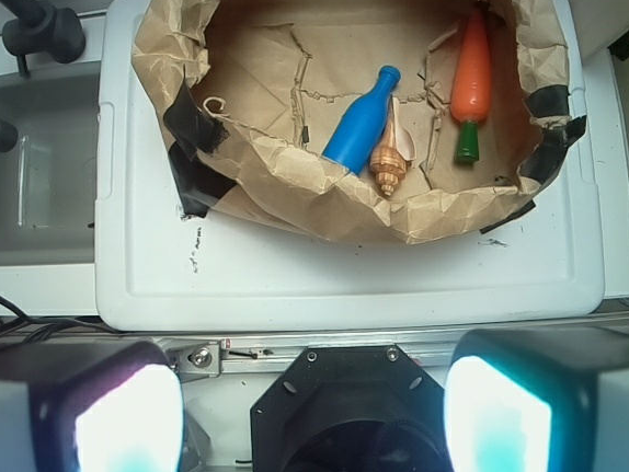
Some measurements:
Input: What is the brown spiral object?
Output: It is a seashell.
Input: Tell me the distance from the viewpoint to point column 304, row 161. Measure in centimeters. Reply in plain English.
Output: Point column 304, row 161 sits about 19.1cm away.
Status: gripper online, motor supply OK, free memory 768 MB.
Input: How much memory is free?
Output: There is 768 MB of free memory.
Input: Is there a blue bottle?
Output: Yes, there is.
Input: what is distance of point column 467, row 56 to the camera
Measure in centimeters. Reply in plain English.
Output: 28.3cm.
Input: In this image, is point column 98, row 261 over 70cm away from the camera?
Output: no
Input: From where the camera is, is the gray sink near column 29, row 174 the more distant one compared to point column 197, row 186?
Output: yes
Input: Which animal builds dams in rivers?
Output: The beaver
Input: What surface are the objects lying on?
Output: Creased brown paper or cardboard
